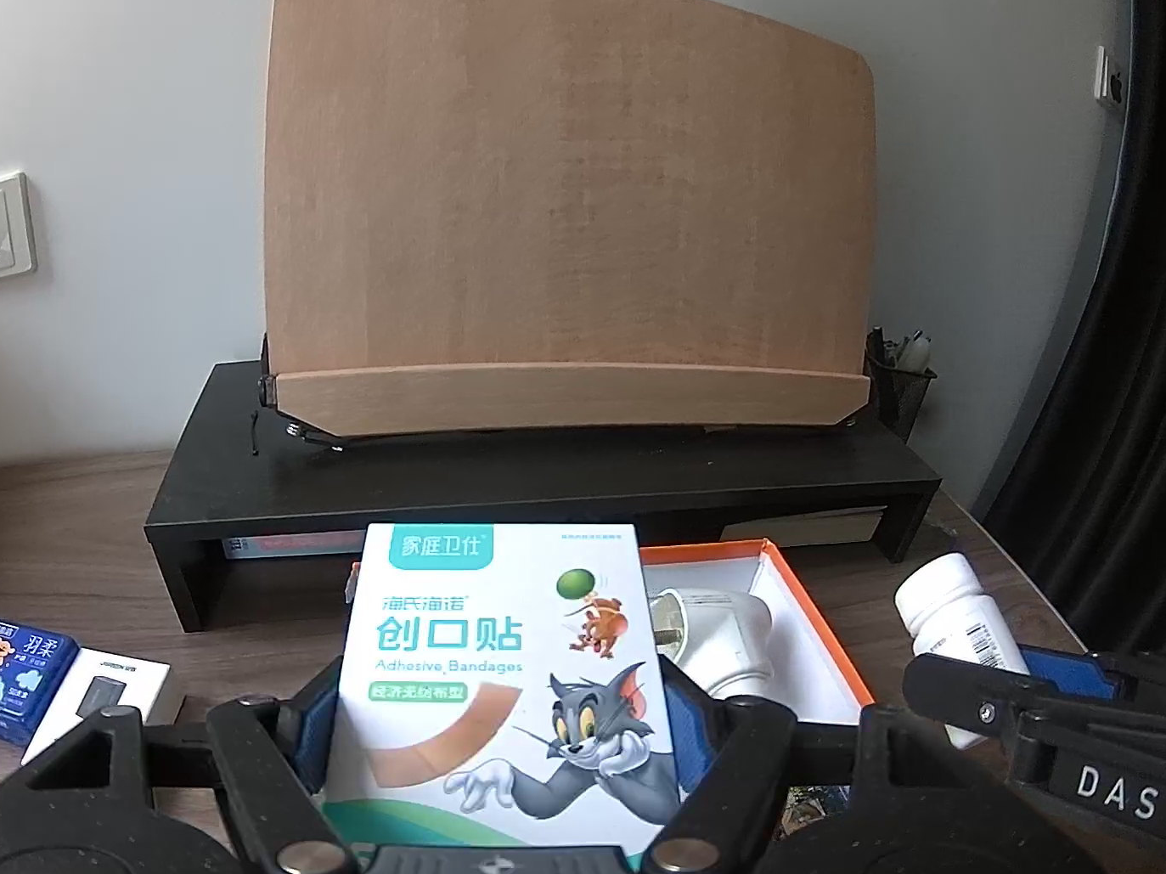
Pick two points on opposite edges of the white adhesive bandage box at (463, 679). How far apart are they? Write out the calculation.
Actual size ~ 6.6 cm
Endpoints: (341, 669), (665, 698)
Apparent size = sqrt((665 - 341)**2 + (698 - 669)**2) = 325 px
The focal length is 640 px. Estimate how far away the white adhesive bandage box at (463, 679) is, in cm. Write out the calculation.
Distance from the camera = focal length * actual size / apparent size = 640 * 6.6 / 325 = 13.0 cm
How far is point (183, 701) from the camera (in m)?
0.282
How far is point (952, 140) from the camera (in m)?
0.409
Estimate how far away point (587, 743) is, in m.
0.115
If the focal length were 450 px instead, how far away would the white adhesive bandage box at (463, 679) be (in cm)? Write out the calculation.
Distance from the camera = focal length * actual size / apparent size = 450 * 6.6 / 325 = 9.1 cm
